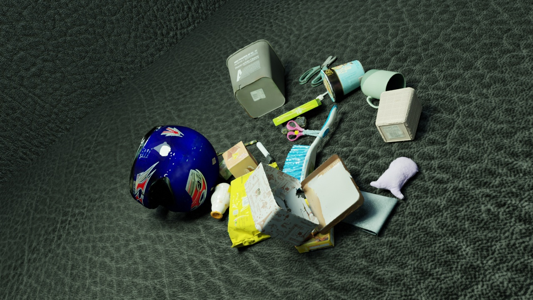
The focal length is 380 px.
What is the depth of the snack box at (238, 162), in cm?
119.0
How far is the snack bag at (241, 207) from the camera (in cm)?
105.4
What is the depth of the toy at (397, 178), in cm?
88.0
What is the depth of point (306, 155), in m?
1.07
